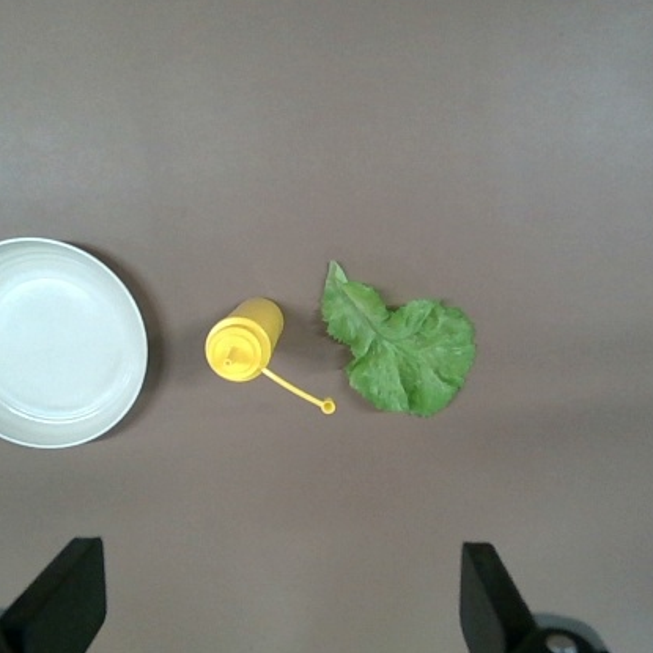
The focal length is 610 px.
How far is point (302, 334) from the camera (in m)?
0.58
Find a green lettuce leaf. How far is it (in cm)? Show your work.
Location: (413, 351)
Edges: (326, 324), (464, 376)
Size in pixels = √((464 − 326)² + (376 − 324)²) = 147 px
Real size ≈ 14.0 cm
Distance from the camera = focal length × real size / size in pixels = 610 × 14.0 / 147 = 58.1 cm
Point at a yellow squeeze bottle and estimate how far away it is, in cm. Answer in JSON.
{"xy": [241, 340], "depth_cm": 42.5}
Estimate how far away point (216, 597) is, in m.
0.63
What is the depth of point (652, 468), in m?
0.60
